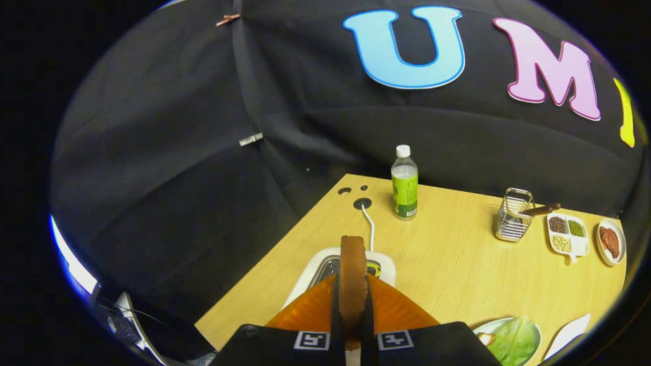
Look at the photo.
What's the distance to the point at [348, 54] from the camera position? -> 51.7 centimeters
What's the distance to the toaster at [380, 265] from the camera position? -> 24.2 centimeters
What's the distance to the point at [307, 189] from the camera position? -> 95.1 centimeters
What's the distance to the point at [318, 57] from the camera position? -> 57.1 centimeters
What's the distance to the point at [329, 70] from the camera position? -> 58.8 centimeters
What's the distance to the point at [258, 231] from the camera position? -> 87.1 centimeters
